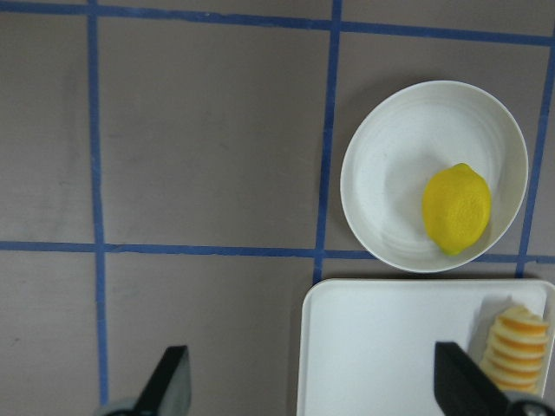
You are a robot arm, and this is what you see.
### Are the camera and point (540, 224) separated by more than 0.28 meters? Return a boolean.
true

### Less than 0.2 meters from the camera: is that where point (65, 165) is? Return a boolean.
false

### Give me the range from the camera to point (512, 385). I need it in meters.
0.452

### How far away does point (73, 207) sit from the point where this was shot, in meters?
0.421

### Can you tell how far point (352, 191) is from the camera, in meters?
0.424

### From this vantage point, how far off is point (483, 123), in meters?
0.420

### Depth of point (223, 52) from the viewer, in meters?
0.398

